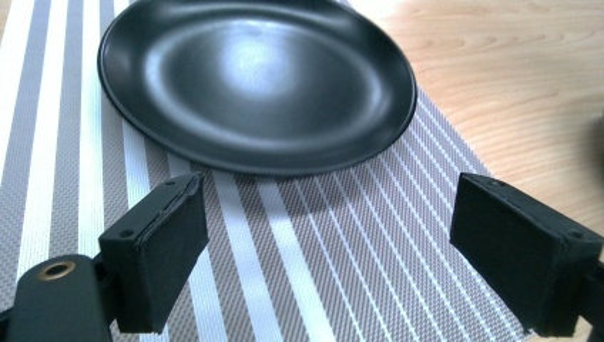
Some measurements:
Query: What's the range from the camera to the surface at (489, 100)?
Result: 27.5 centimeters
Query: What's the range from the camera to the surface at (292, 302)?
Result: 14.7 centimeters
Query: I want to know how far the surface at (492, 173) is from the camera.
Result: 22.2 centimeters
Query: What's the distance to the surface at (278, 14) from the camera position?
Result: 27.2 centimeters
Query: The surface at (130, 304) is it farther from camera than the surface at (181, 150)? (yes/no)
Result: no
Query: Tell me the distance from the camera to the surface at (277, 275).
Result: 15.3 centimeters
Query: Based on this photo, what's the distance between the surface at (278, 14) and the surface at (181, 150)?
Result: 17.9 centimeters
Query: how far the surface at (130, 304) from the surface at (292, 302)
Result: 9.4 centimeters
